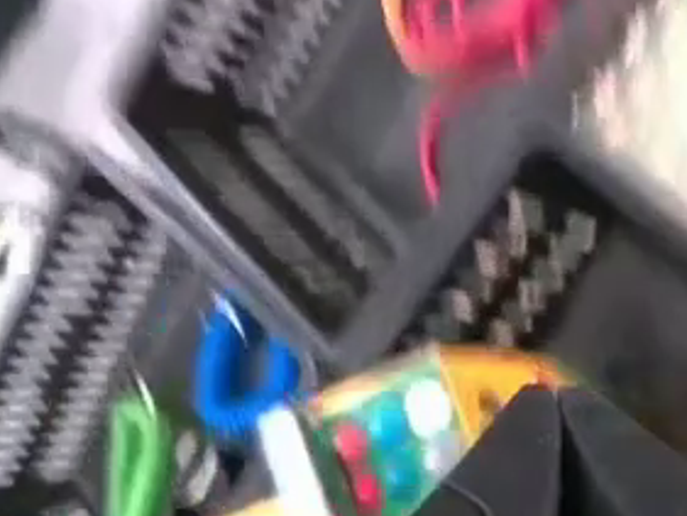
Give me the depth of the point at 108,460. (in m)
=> That's 0.316 meters.
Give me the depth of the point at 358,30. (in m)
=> That's 0.254 meters.
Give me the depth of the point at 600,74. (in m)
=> That's 0.202 meters.
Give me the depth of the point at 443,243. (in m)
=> That's 0.171 meters.
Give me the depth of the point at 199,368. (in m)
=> That's 0.275 meters.
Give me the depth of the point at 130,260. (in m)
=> That's 0.279 meters.
